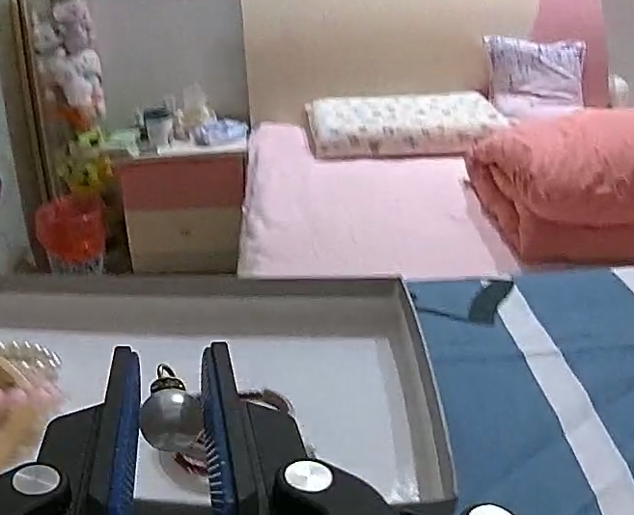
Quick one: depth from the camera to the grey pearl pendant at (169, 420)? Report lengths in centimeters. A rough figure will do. approximately 12 cm
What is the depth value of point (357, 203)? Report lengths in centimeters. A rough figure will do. approximately 151 cm
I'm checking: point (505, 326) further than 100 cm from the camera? nope
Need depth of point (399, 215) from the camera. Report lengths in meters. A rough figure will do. approximately 1.43 m
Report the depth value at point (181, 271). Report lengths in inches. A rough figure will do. approximately 83 in
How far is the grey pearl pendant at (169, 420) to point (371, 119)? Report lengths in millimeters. approximately 1878 mm
